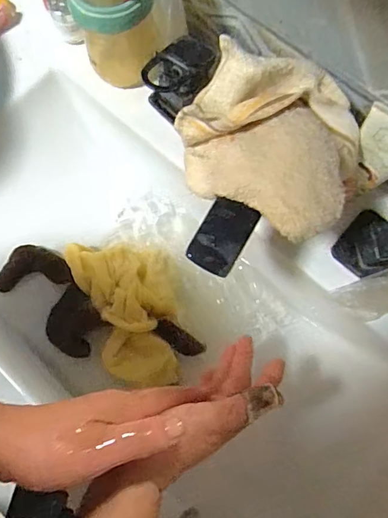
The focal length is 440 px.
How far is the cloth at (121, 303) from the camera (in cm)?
50.0
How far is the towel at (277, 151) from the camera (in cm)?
35.0
